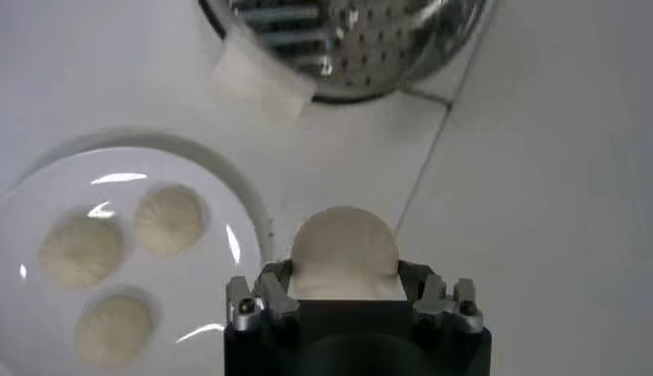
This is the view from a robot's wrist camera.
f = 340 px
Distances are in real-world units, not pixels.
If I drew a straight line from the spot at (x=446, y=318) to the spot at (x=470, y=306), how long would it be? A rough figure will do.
13 millimeters

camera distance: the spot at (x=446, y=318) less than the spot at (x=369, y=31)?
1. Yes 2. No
1.

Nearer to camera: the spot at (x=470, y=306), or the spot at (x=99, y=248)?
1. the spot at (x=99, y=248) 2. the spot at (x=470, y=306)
2.

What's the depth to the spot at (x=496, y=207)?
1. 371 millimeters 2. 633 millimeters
2.

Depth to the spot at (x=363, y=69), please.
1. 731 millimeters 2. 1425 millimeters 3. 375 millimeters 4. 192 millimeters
3.

